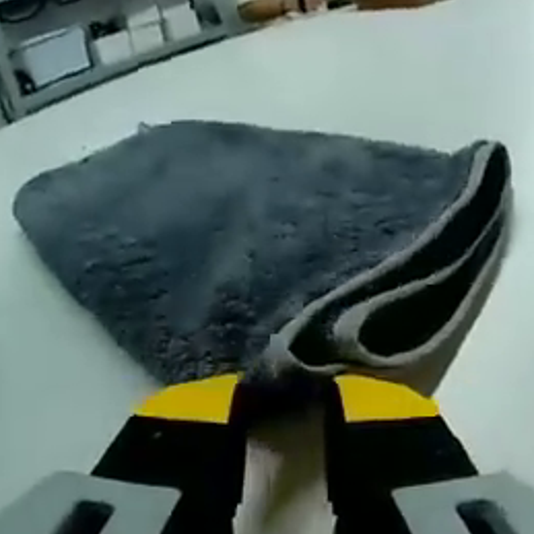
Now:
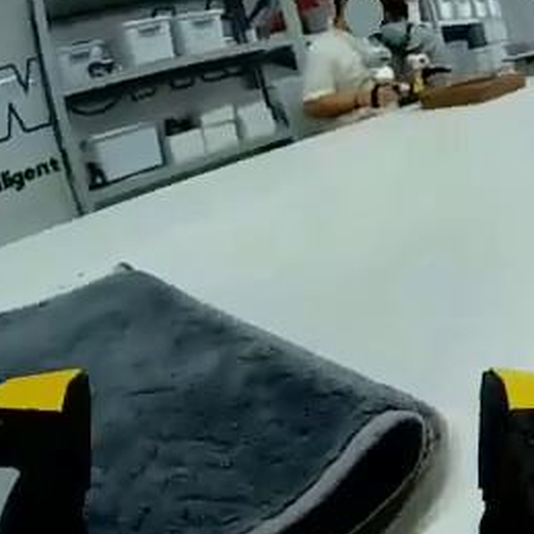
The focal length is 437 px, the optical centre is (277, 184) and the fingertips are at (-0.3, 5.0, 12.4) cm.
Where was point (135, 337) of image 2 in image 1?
[231, 154]
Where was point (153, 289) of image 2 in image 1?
[211, 126]
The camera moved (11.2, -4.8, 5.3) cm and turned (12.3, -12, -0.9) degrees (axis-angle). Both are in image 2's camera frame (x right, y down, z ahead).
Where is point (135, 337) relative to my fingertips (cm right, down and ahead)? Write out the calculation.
Match in image 1: (231, 154)
Lens distortion: noticeable, but triangulation still works here
Without the rotation = (231, 154) rotated by (-12.3, 12, 0.9) degrees = (323, 249)
Disparity in x = 323 - 135 = 188 px
Pixels from centre = 323 - 277 = 46 px
Depth = (focal length × move right - pixels from centre × move ahead) / disparity = (437 × 11.2 - 46 × 5.3) / 188 = (4894.4 - 243.8) / 188 = 4650.6 / 188 = 24.7 cm
Right of the camera ≈ -8.8 cm
Down from the camera ≈ 9.4 cm
From the fingertips = (right, down, depth) - fingertips = (-8.8, 9.4, 24.7) - (-0.3, 5.0, 12.4) = (-8.5, 4.4, 12.3) cm
Would closing now pinch that exact spot? no
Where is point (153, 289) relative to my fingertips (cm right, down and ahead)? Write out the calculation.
Match in image 1: (211, 126)
Lens distortion: small
Without the rotation = (211, 126) rotated by (-12.3, 12, 0.9) degrees = (304, 220)
Disparity in x = 304 - 153 = 151 px
Pixels from centre = 304 - 277 = 27 px
Depth = (focal length × move right - pixels from centre × move ahead) / disparity = (437 × 11.2 - 27 × 5.3) / 151 = (4894.4 - 143.1) / 151 = 4751.3 / 151 = 31.5 cm
Right of the camera ≈ -9.4 cm
Down from the camera ≈ 8.0 cm
From the fingertips = (right, down, depth) - fingertips = (-9.4, 8.0, 31.5) - (-0.3, 5.0, 12.4) = (-9.1, 3.0, 19.1) cm
Would closing now pinch that exact spot? no
